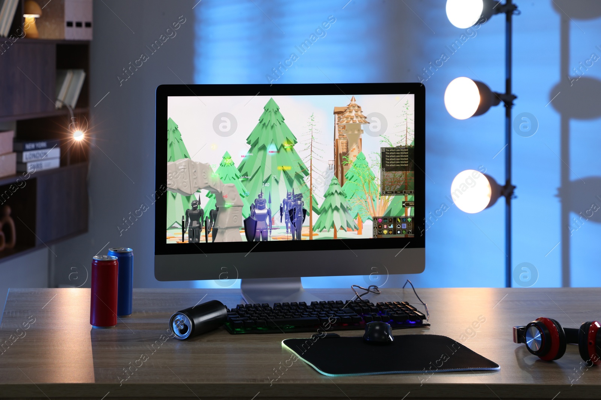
[INFO] object width the computer monitor: 0.7 metres
[INFO] length estimate for the gaming keyboard: 0.4 metres
[INFO] larger of pair the blue energy drink can at 124,279 and the monitor stand at 275,291: the monitor stand
